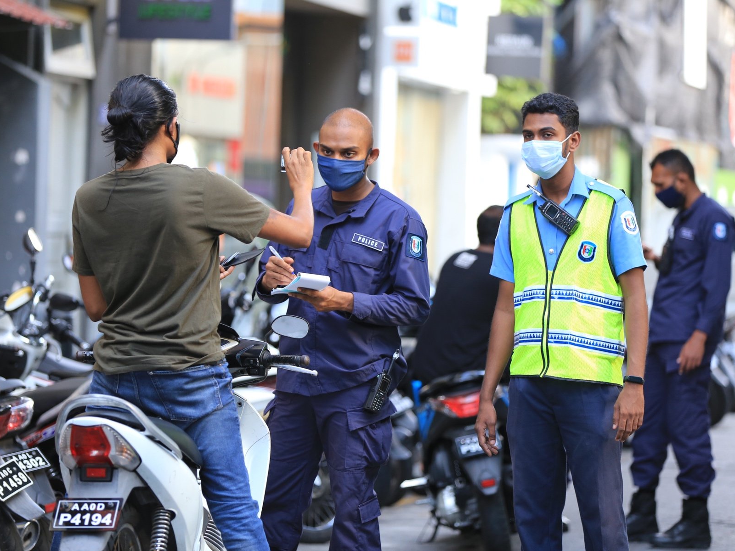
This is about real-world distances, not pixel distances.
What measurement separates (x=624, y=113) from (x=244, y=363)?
41.9 m

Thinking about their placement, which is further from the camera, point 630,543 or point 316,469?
point 630,543

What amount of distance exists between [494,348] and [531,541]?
81 centimetres

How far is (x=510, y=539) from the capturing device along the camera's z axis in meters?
11.8

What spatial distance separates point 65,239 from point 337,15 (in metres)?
9.14

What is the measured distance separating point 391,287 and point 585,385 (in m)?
1.08

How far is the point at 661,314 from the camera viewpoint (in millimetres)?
13281

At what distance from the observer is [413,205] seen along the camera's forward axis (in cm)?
3338

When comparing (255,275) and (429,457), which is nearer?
(429,457)

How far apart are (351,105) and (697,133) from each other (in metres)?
31.3

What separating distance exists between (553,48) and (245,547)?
42.6 m

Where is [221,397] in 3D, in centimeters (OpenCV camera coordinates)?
(-48, 40, 751)

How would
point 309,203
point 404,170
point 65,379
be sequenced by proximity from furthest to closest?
point 404,170
point 65,379
point 309,203

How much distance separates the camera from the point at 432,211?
3535 cm

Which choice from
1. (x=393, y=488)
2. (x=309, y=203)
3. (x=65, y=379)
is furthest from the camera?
(x=393, y=488)

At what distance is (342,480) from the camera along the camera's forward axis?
885 cm

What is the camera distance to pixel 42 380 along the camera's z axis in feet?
41.1

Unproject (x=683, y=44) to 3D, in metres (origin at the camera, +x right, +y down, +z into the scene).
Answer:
(7.74, -5.66, 56.07)

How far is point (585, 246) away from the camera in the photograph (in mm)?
8543

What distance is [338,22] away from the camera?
98.1 feet

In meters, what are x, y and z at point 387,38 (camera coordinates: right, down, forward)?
(0.26, -3.07, 29.67)

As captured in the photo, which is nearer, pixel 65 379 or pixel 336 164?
pixel 336 164

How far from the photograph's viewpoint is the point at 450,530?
46.2 ft
